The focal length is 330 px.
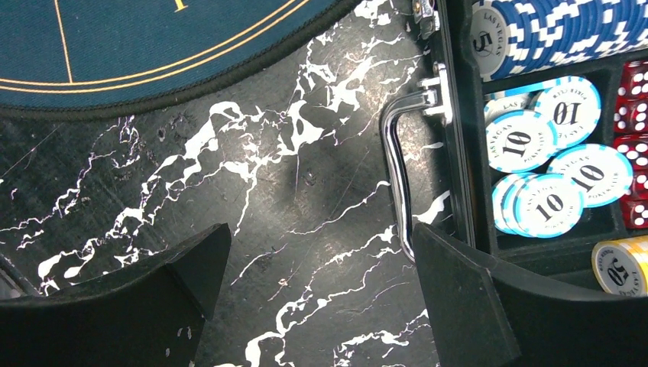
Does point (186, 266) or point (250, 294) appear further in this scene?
point (250, 294)

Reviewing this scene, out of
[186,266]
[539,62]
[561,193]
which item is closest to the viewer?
[186,266]

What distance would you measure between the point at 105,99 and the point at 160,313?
0.184 metres

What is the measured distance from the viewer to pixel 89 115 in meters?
0.217

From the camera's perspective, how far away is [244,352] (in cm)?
25.5

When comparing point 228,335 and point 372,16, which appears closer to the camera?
point 372,16

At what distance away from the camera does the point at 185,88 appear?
20.9 centimetres

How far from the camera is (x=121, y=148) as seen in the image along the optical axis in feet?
0.737

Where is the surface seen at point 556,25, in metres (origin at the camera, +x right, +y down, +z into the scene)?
(0.109, -0.075, 0.153)

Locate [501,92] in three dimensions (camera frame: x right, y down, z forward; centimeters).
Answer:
(8.9, -4.7, 16.6)

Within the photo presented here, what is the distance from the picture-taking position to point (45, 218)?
23.9cm

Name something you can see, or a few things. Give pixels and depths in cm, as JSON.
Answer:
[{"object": "yellow chip", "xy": [620, 265], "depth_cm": 19.3}, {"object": "case handle", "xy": [396, 168], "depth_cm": 21.1}]

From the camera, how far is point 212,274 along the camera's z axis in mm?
126

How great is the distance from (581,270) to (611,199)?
0.055 m

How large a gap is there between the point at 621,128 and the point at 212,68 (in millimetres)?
241

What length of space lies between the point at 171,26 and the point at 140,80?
0.039 m

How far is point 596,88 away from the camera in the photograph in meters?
0.186

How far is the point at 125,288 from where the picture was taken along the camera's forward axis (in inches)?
2.98
